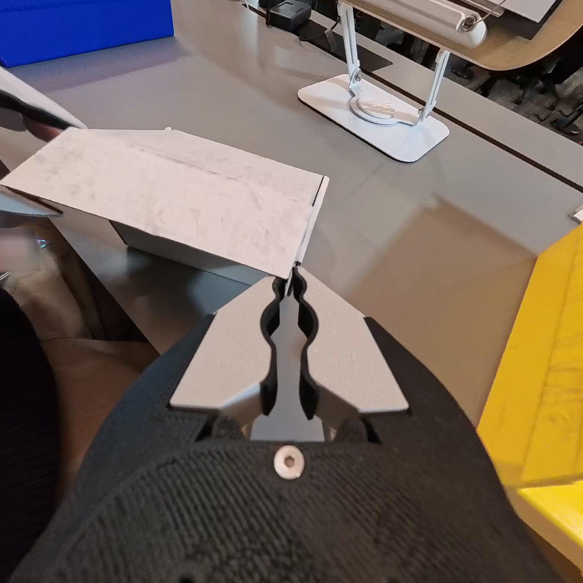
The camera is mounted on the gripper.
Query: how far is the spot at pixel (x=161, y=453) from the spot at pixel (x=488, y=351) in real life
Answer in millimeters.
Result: 267 mm
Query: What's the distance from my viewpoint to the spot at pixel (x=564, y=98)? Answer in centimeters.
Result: 268.3 cm
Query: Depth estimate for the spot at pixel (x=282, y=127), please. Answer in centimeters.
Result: 35.3 cm
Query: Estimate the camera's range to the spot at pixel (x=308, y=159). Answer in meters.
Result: 0.326 m
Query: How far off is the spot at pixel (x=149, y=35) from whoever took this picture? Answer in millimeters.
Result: 414 mm
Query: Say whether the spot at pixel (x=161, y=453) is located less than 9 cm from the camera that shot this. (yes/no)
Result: yes
